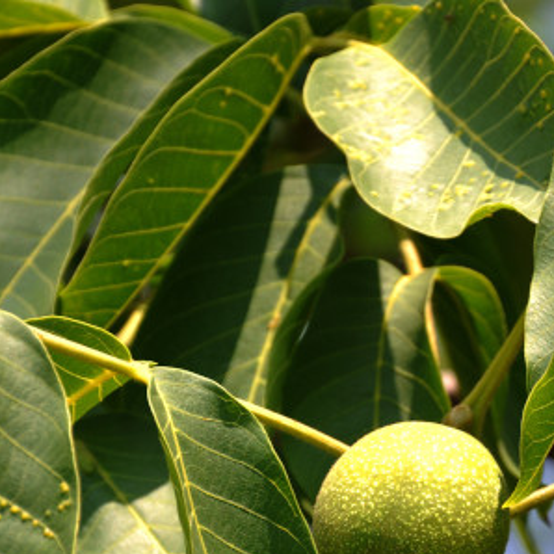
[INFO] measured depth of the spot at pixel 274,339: 564mm
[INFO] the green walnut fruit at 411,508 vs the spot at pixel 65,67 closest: The green walnut fruit at 411,508
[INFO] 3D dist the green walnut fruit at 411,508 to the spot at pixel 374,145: 98mm
